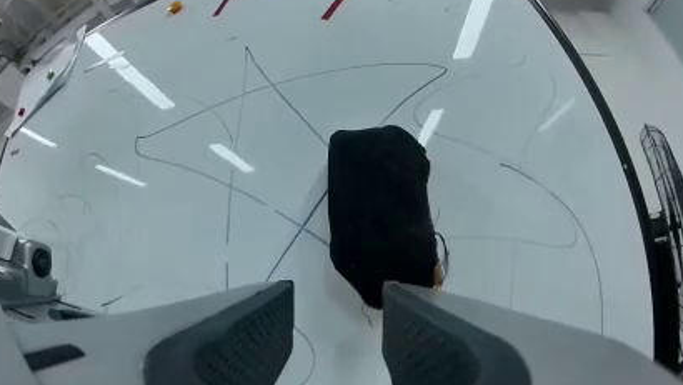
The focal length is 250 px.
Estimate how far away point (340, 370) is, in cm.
16.2
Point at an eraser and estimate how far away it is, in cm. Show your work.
Location: (382, 202)
Endpoints: (330, 224), (428, 205)
Apparent size = √((428 - 330)² + (224 - 205)²) = 100 px
True size ≈ 6.7 cm
Depth = focal length · true size / apparent size = 250 · 6.7 / 100 = 16.8 cm
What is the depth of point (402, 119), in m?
0.23
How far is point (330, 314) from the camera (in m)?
0.18
